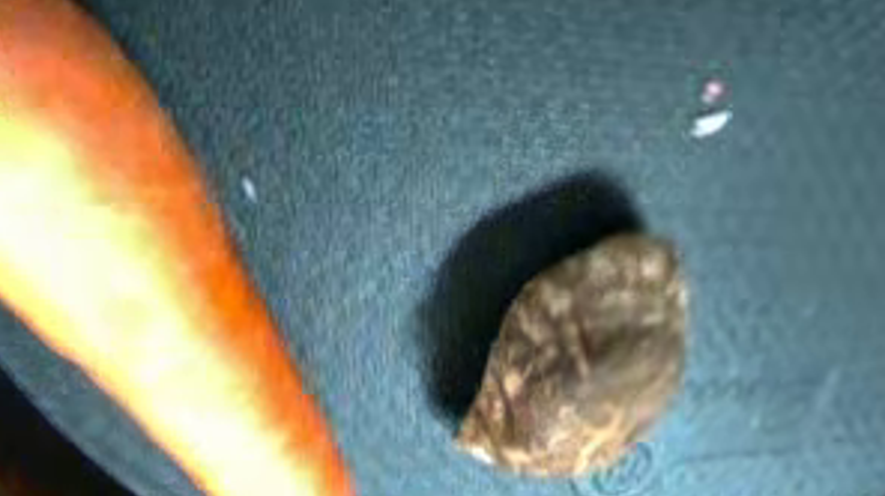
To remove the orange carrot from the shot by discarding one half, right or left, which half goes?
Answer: Left
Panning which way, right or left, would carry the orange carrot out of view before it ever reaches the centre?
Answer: Right
